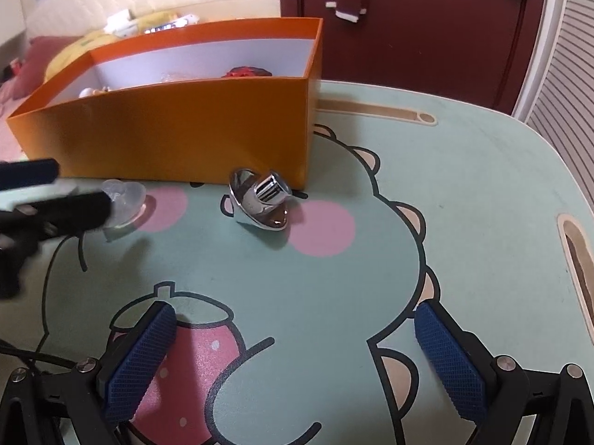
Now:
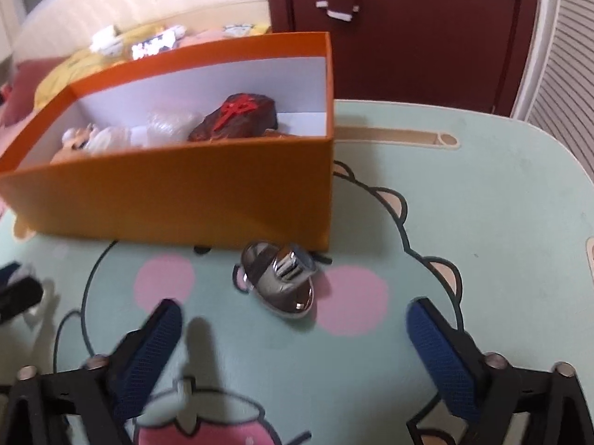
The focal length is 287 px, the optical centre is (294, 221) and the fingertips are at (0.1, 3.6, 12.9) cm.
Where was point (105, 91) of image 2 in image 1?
[119, 59]
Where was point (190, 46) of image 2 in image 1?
[202, 23]
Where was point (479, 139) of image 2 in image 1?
[456, 120]
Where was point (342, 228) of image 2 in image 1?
[319, 174]
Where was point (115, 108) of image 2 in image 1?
[128, 75]
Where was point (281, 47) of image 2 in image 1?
[280, 29]
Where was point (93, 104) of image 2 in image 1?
[108, 70]
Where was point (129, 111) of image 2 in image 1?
[140, 78]
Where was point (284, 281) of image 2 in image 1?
[263, 202]
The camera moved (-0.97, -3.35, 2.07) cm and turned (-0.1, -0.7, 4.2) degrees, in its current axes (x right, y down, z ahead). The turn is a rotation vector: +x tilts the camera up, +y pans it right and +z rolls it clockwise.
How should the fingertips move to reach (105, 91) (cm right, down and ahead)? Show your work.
Match in image 1: (119, 59)
Lens distortion: too large to triangulate
Depth ≈ 19.2 cm
Right of the camera ≈ -16.6 cm
Down from the camera ≈ -11.4 cm
From the fingertips = (right, down, depth) - fingertips = (-16.6, -11.4, 19.2) - (0.1, 3.6, 12.9) = (-16.7, -15.0, 6.3) cm
Would closing now pinch that exact spot? no
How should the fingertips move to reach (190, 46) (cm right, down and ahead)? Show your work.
Match in image 1: (202, 23)
Lens distortion: too large to triangulate
Depth ≈ 16.8 cm
Right of the camera ≈ -7.4 cm
Down from the camera ≈ -12.6 cm
From the fingertips = (right, down, depth) - fingertips = (-7.4, -12.6, 16.8) - (0.1, 3.6, 12.9) = (-7.5, -16.2, 3.9) cm
Would closing now pinch that exact spot? no
